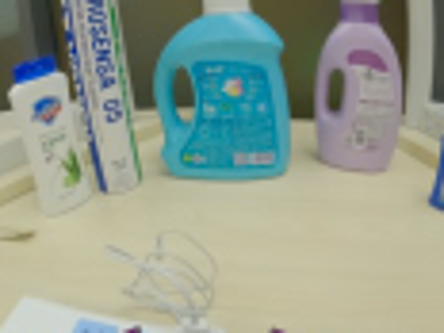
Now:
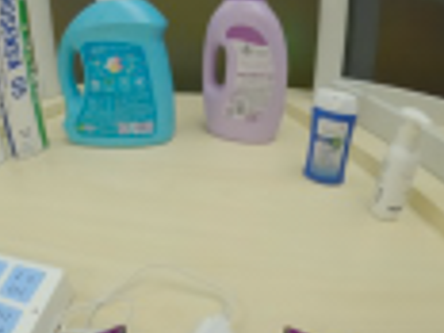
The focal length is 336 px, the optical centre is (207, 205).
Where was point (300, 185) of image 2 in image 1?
[426, 214]
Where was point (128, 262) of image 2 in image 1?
[305, 315]
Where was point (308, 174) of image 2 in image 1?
[433, 202]
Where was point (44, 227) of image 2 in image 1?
[180, 279]
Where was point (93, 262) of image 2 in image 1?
[264, 319]
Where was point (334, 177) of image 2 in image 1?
out of view
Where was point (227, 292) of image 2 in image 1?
out of view
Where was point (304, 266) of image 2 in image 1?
out of view
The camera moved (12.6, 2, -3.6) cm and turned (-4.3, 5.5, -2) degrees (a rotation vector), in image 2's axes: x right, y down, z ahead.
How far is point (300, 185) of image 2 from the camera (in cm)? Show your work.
In image 1: (426, 214)
Lens distortion: too large to triangulate
Depth by eye: about 40.8 cm
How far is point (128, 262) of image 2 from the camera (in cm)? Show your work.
In image 1: (305, 315)
Lens distortion: too large to triangulate
Depth by eye: about 30.4 cm
